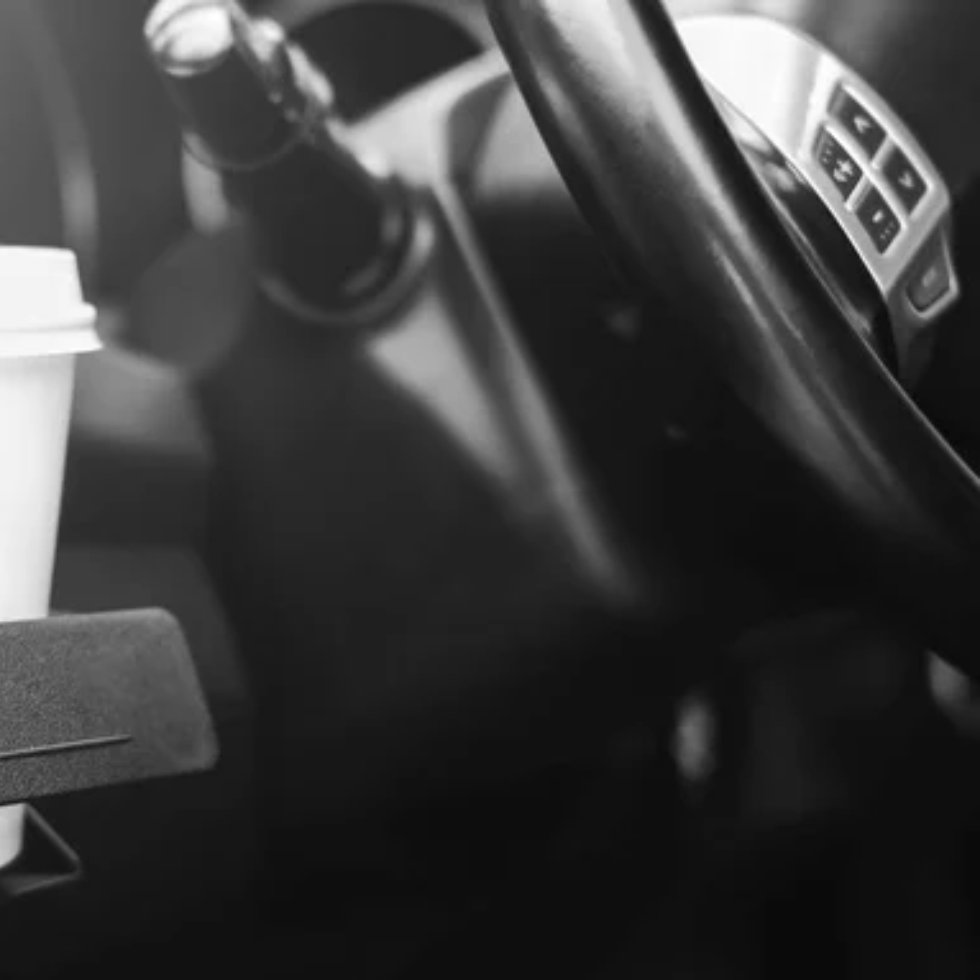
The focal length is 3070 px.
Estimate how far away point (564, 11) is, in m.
0.572
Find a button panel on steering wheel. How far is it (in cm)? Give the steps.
Pixel: (843, 162)
Opposite edges: (733, 16), (950, 308)
Span in the image = sqrt((950 - 733)**2 + (308 - 16)**2) = 364 px
Physical span ~ 7.9 cm
Distance = focal length * physical span / span in the image = 3070 * 7.9 / 364 = 66.6 cm
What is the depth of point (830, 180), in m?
0.653
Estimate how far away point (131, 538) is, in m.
0.777
